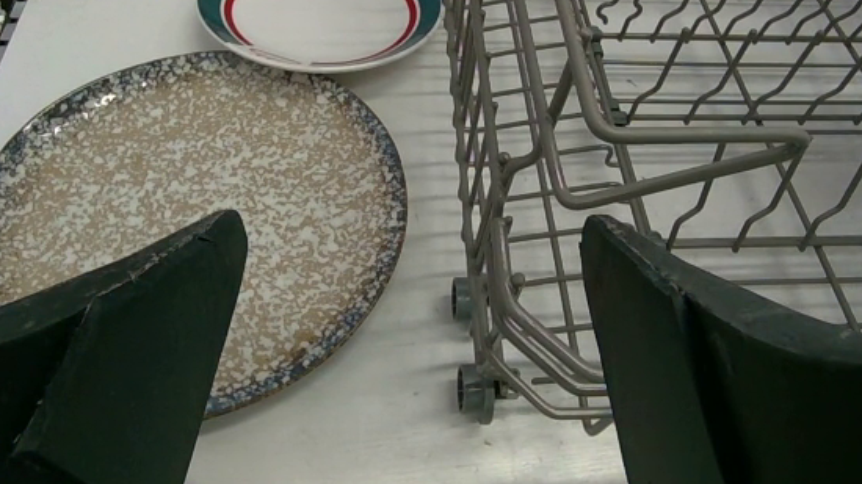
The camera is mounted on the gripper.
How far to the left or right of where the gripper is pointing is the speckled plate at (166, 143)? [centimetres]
About 18.3 centimetres left.

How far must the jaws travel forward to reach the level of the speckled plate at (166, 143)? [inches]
7.9 inches ahead.

